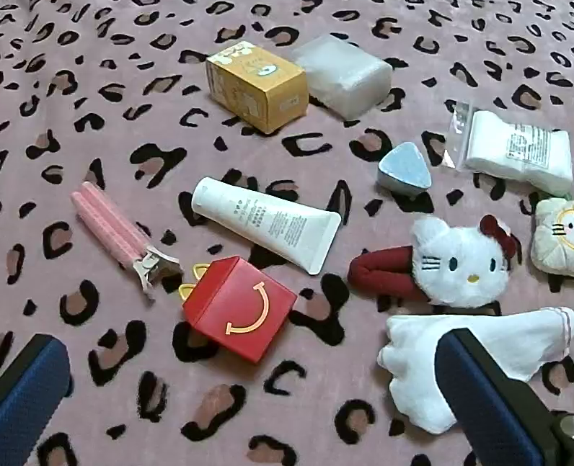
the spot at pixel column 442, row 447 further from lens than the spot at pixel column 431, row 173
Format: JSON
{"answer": false}
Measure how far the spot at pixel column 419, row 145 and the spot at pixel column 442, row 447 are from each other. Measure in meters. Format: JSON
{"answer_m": 0.240}
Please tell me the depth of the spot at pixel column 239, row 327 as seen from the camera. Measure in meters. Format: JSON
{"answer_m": 0.257}
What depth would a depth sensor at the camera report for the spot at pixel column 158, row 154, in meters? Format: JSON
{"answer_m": 0.359}
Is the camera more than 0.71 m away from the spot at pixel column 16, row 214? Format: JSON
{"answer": false}
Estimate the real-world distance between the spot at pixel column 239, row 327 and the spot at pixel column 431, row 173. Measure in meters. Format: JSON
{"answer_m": 0.200}
